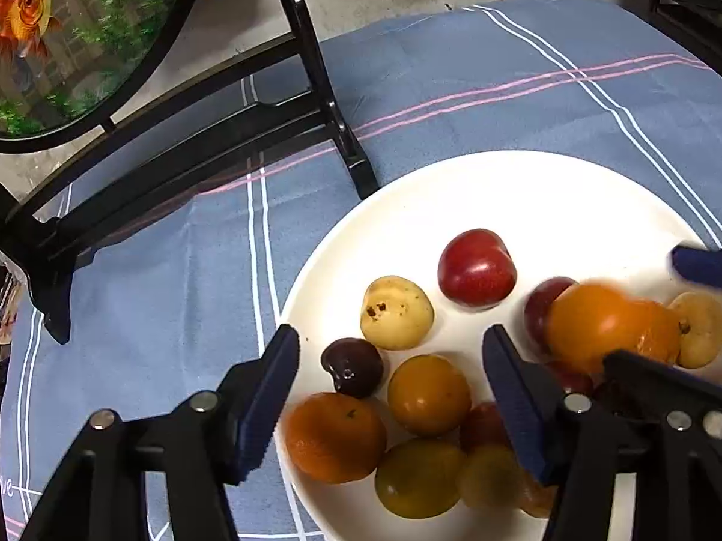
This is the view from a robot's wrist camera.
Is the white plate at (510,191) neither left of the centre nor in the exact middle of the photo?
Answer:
Yes
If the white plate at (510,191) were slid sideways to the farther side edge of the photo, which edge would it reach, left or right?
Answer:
Left
